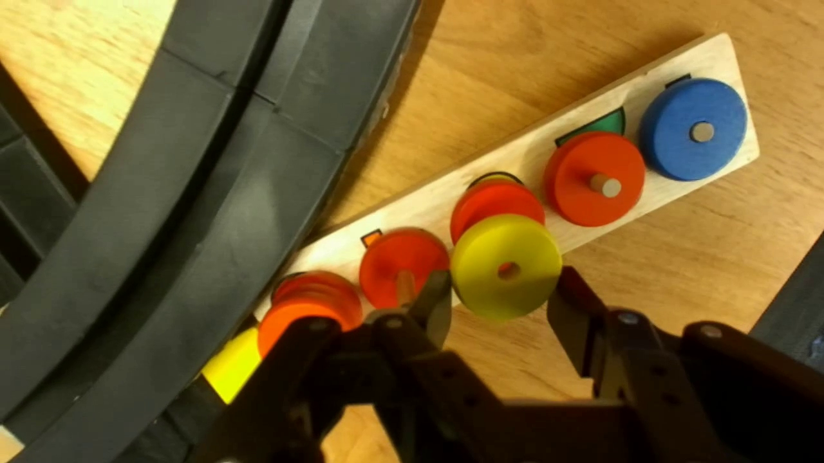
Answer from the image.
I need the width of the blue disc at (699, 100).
roughly 1.3 inches
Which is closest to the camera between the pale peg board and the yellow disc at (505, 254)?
Looks like the yellow disc.
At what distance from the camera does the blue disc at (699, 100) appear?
It's roughly 6.3 inches from the lens.
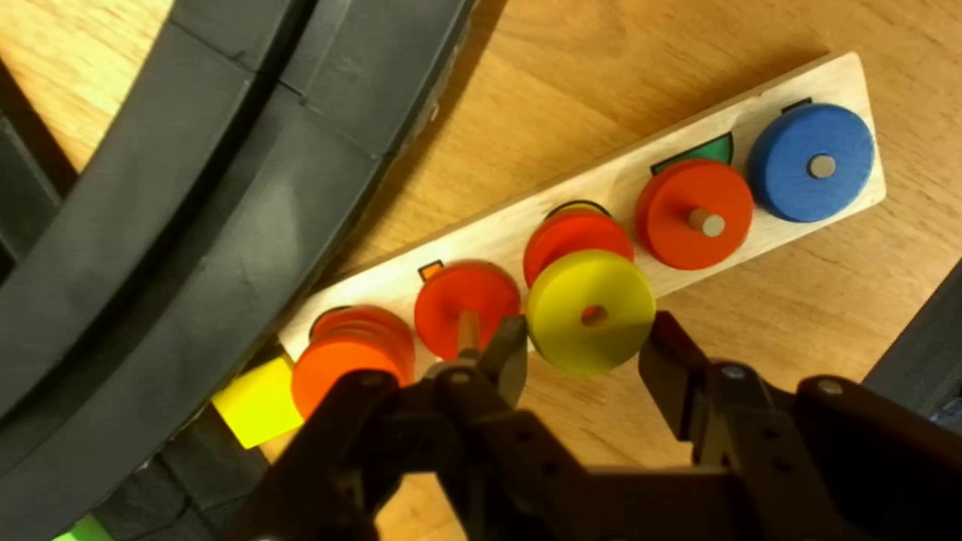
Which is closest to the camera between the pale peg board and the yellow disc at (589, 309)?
Looks like the yellow disc.
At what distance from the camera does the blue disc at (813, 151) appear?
It's roughly 6.9 inches from the lens.
